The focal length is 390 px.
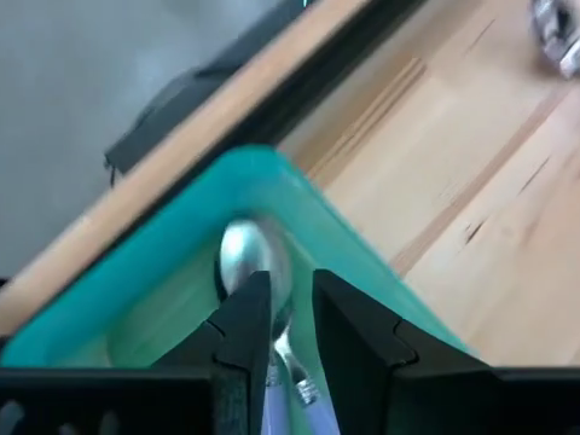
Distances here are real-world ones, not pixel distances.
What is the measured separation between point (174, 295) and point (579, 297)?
0.21 metres

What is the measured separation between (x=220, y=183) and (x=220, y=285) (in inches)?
2.30

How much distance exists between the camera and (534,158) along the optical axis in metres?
0.23

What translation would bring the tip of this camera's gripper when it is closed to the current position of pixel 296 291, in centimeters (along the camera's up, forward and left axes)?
(-1.7, 8.5, -0.1)

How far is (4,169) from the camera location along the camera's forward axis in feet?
2.47

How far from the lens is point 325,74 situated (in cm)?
21.4

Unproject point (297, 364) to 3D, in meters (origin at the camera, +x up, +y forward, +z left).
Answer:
(-0.070, 0.187, -0.003)

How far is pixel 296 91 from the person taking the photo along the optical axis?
0.21 m

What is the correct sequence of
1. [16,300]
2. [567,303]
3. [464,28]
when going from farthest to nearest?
[464,28] → [567,303] → [16,300]

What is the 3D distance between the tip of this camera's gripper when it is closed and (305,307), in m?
0.09

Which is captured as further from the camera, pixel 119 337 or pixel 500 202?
pixel 500 202

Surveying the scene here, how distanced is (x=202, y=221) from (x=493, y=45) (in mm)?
200

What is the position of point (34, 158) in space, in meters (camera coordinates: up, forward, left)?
(0.120, 0.760, 0.523)

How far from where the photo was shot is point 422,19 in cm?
23.8

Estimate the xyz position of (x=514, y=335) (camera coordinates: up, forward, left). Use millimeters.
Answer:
(-60, 206, -113)

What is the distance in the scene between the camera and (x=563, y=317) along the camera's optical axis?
21.0 centimetres

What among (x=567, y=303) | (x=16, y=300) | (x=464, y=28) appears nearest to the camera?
(x=16, y=300)

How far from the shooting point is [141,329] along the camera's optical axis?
0.19 metres

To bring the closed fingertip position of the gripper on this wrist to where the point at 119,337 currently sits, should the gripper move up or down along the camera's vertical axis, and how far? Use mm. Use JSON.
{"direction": "down", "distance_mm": 39}

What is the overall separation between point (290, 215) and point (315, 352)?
0.07 m

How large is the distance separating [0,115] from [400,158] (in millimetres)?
889

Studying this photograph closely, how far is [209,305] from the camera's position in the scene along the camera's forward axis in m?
0.19

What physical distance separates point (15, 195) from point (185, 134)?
0.74 m

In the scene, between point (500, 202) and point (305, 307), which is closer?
point (305, 307)

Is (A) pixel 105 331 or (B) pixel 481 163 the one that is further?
(B) pixel 481 163

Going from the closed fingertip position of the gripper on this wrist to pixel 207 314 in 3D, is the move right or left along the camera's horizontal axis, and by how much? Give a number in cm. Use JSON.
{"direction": "left", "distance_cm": 4.3}

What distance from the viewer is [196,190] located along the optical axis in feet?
0.48
